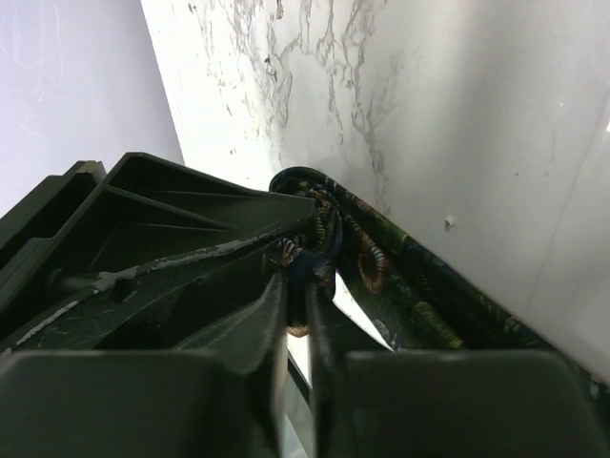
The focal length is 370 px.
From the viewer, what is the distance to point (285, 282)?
0.13 m

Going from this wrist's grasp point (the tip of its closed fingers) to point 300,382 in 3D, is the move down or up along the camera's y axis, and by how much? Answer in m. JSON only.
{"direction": "down", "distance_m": 0.123}

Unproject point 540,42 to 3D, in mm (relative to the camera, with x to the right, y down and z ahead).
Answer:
(43, -34, 67)

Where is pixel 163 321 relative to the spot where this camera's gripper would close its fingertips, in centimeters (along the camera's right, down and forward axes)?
(-5.5, 1.6, 0.2)

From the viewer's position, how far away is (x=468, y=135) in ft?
0.29

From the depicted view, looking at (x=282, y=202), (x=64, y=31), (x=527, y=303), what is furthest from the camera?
(x=64, y=31)

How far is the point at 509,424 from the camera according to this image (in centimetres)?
3.0

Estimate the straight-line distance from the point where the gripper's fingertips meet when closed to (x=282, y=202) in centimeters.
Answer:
3.3

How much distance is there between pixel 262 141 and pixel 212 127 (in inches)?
5.45

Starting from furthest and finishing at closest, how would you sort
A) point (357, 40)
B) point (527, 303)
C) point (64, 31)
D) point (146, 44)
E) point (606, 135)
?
1. point (146, 44)
2. point (64, 31)
3. point (357, 40)
4. point (527, 303)
5. point (606, 135)

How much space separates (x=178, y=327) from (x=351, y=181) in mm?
90

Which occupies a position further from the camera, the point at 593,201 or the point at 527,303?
the point at 527,303

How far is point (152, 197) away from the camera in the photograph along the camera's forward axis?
0.503 ft

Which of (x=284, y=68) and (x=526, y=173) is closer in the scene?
(x=526, y=173)

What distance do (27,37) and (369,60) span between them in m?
0.58

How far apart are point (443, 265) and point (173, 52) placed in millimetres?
395

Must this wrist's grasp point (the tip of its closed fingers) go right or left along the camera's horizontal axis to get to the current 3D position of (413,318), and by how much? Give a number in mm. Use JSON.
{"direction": "right", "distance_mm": 37}

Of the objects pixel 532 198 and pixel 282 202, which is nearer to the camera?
pixel 532 198

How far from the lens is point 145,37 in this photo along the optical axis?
0.55 metres

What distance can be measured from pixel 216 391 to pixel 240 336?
0.151 ft

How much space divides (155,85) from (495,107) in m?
0.61

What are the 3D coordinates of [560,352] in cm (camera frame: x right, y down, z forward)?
(5.9, 2.8, 8.4)

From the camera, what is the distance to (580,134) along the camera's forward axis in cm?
6.6

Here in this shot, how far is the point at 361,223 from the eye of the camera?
0.14 meters

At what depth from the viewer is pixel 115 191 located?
13.5cm

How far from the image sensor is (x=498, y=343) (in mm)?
95

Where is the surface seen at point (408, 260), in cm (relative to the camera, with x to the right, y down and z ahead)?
(3.4, 1.0, 12.1)
